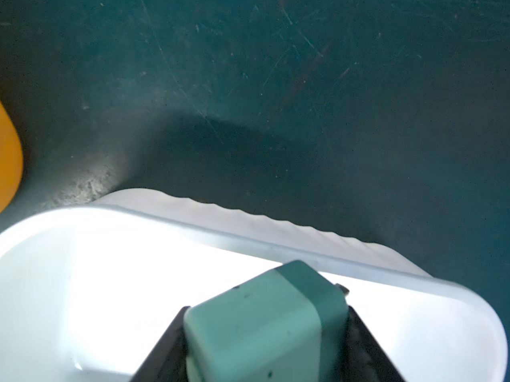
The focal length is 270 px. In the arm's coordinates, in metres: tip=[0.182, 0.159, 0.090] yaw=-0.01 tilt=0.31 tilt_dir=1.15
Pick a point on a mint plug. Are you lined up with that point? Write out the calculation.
Mint plug: at (259, 345)
Spot straight below the gripper: (257, 328)
Offset right in the picture ≈ -0.003 m
Offset up in the picture ≈ 0.014 m (measured in the arm's xy plane; from this camera angle, the point appears below the landing spot)
Picture right, in the arm's axes = (cos(yaw), sin(yaw)) = (cos(-0.01), sin(-0.01)) = (1.000, -0.010)
Picture up, in the arm's axes = (-sin(yaw), cos(yaw)) = (0.010, 1.000)
Move = offset right · picture right + offset up · picture up = -0.003 · (1.000, -0.010) + 0.014 · (0.010, 1.000) = (-0.003, 0.014) m
Target = tip + move = (0.182, 0.159) + (-0.003, 0.014) = (0.179, 0.173) m
Length of the move = √((-0.003)² + 0.014²) = 0.014 m
Lined up (within 0.02 m)? 0.014 < 0.02, so yes
